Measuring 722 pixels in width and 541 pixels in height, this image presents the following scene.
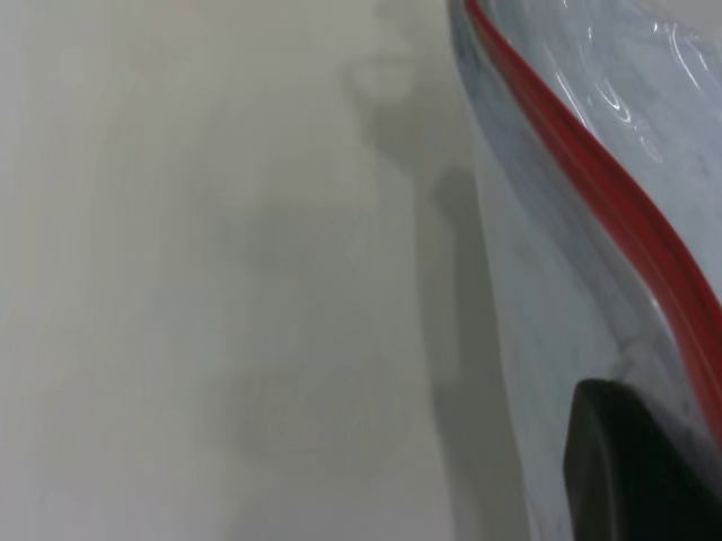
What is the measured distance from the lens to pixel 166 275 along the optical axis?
12.25 inches

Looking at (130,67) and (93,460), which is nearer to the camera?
(93,460)

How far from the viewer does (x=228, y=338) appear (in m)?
0.29

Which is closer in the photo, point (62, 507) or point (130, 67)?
point (62, 507)

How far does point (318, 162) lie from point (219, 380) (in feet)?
0.39

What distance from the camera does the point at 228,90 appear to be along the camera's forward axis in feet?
1.21

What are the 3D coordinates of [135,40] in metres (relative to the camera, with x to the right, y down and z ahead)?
(-0.131, -0.134, 0.392)

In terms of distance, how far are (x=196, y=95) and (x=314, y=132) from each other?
7.0cm

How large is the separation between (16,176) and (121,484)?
6.71 inches

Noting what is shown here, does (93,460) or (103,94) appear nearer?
(93,460)

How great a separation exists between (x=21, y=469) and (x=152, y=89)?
20.3 cm

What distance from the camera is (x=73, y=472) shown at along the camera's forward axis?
269mm

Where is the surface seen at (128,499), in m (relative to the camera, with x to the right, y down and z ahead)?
(-0.091, 0.084, 0.263)

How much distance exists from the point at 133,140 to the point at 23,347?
11.8 centimetres

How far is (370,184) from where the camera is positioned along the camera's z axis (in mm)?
332

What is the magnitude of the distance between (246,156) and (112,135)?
0.236 feet

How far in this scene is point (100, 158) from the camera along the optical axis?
34.8 cm

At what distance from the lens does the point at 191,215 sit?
328 millimetres

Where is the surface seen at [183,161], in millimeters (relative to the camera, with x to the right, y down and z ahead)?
(-92, -58, 345)

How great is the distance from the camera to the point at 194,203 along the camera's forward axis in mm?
331

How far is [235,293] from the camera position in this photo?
12.01 inches
